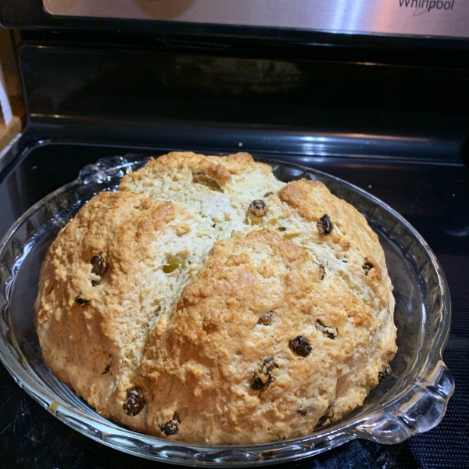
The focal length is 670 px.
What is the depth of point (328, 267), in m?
0.39
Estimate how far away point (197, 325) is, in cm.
34.4
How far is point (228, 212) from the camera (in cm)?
40.5
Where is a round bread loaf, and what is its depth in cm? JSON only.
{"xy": [216, 302], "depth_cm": 34.8}
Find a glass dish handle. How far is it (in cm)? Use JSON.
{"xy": [411, 409], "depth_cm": 34.6}
